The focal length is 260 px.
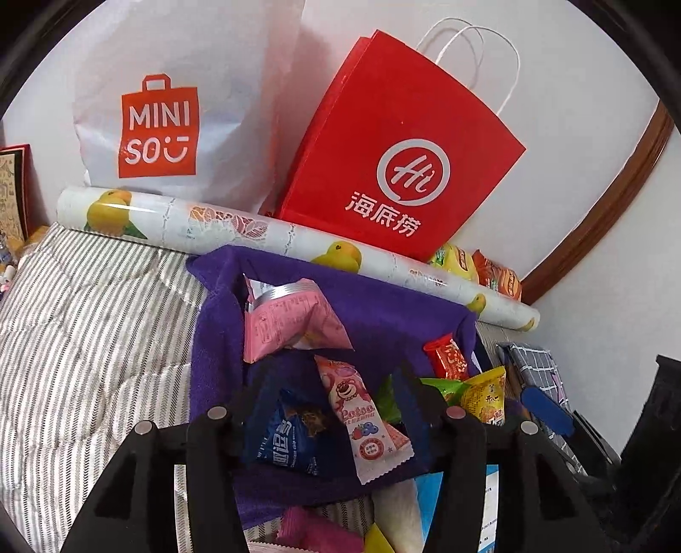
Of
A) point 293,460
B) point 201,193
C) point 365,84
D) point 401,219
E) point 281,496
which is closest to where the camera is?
point 281,496

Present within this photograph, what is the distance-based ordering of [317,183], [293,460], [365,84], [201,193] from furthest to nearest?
[317,183] → [201,193] → [365,84] → [293,460]

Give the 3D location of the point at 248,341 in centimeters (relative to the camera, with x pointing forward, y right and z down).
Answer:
(18.2, -6.3, 3.6)

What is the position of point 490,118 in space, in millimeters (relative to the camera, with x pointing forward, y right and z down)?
(198, 168, -188)

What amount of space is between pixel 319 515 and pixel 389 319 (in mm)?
225

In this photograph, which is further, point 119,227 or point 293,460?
point 119,227

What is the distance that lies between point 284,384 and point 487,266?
490 mm

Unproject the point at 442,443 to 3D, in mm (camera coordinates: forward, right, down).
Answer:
(63, 32, 44)

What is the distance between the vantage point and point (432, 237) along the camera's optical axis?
13.01 inches

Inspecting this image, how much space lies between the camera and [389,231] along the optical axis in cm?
31.9

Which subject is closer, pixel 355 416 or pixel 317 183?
pixel 355 416

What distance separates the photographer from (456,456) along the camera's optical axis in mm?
53

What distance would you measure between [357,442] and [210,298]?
0.139m

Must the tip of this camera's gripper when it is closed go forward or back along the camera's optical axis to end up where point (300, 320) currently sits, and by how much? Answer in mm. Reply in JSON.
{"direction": "forward", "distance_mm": 63}

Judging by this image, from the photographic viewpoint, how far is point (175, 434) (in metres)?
0.063

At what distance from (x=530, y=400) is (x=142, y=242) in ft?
1.233

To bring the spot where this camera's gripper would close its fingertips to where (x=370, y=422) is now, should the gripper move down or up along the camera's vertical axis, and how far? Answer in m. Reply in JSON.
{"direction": "down", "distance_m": 0.048}

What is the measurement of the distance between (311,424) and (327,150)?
24.4 centimetres

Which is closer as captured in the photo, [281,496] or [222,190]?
[281,496]

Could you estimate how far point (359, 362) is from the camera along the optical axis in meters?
0.248

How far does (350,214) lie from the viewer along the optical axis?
0.298m

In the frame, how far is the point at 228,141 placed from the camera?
0.620 ft

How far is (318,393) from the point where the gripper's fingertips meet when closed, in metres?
0.082

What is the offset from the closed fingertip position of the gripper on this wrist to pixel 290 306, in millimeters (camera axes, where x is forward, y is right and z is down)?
(62, -33, -25)

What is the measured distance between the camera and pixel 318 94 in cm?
26.2

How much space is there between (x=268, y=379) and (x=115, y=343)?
0.526 feet

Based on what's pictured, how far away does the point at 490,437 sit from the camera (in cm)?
6.1
